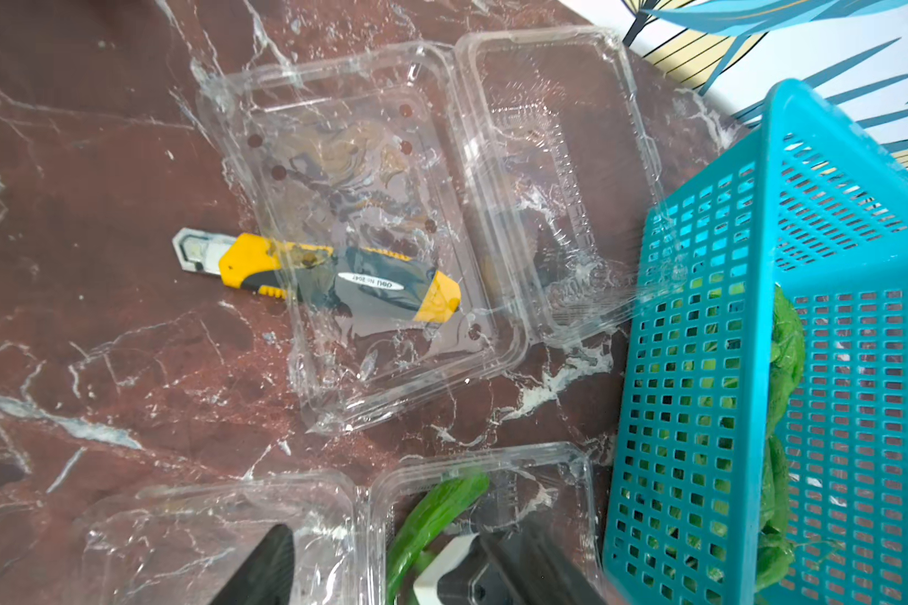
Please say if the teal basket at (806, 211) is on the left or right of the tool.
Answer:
Right
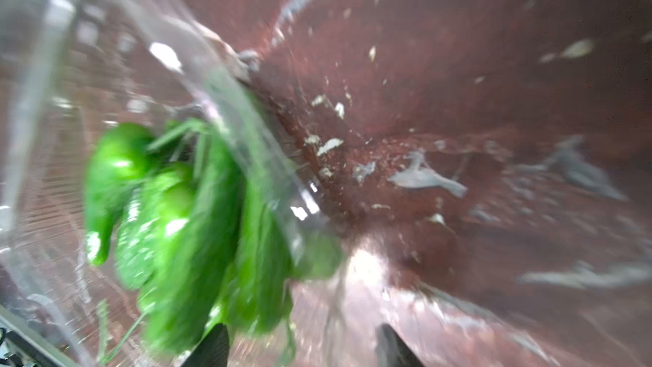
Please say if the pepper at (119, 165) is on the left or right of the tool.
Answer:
Left
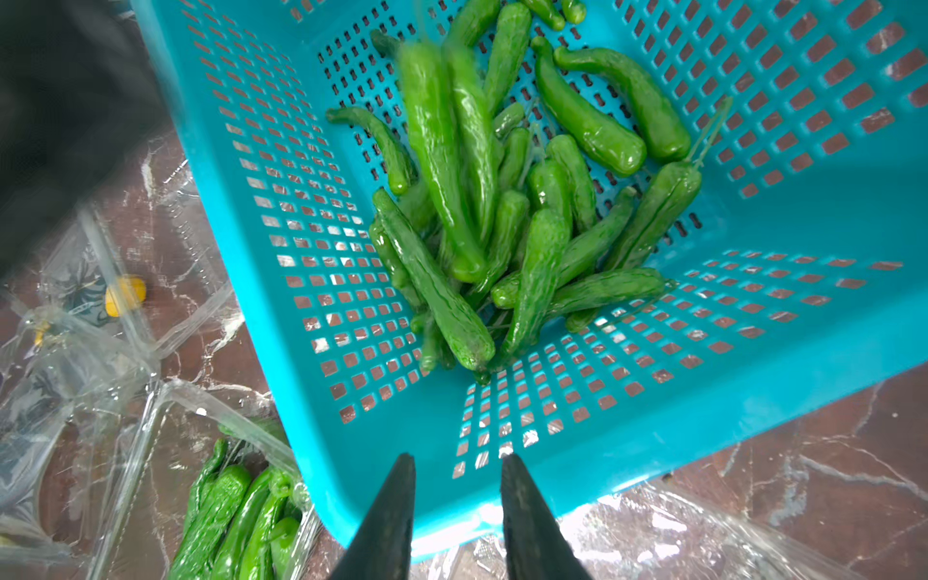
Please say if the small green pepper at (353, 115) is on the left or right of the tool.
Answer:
Left
